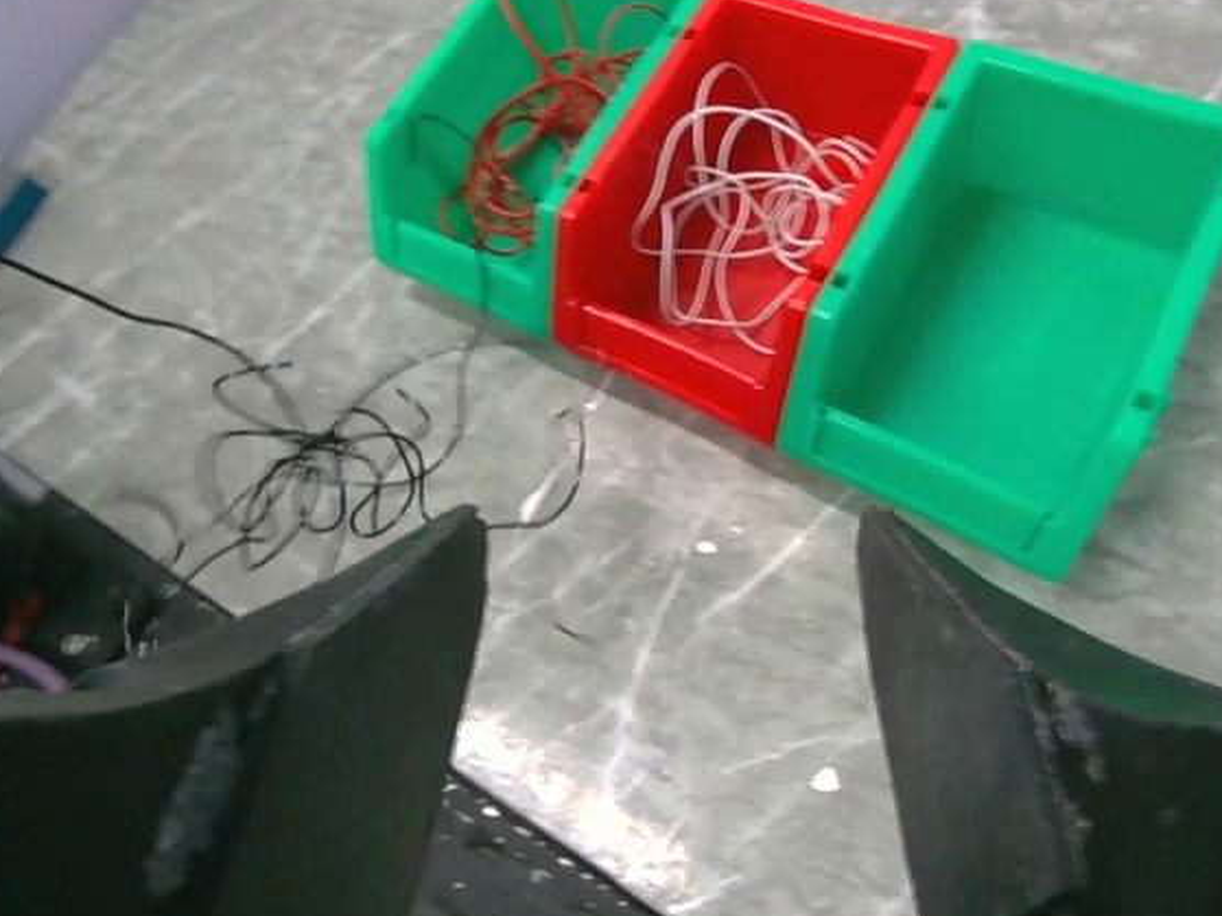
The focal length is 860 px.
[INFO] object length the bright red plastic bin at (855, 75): 181 mm
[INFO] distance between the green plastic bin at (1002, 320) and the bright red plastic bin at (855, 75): 129 mm
